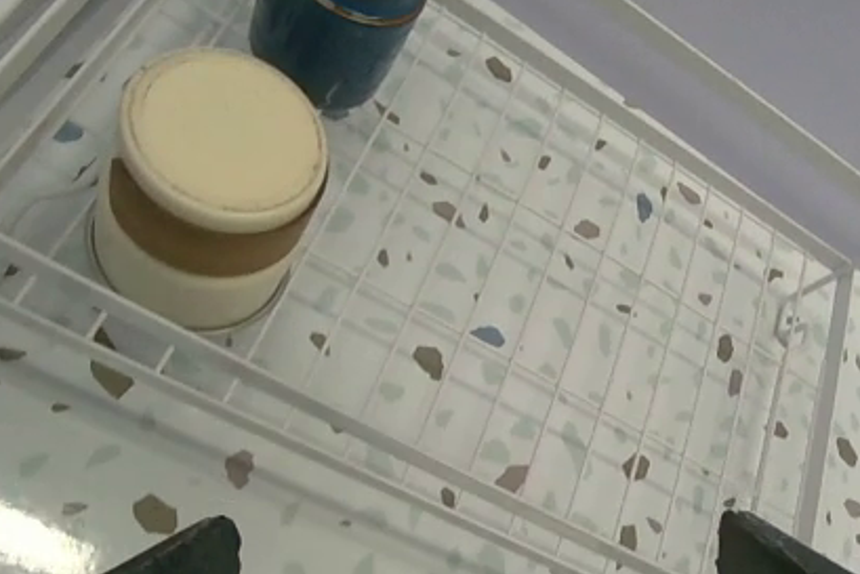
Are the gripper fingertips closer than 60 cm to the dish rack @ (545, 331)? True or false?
true
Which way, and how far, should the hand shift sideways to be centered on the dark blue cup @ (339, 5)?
left: 6.3 cm
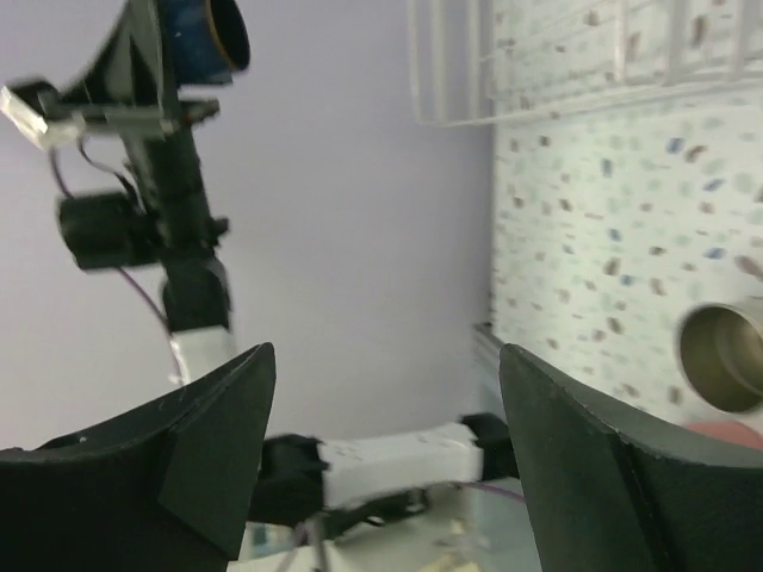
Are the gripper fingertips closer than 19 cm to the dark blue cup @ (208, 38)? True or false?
false
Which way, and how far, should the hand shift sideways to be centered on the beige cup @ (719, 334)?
right: 24.8 cm
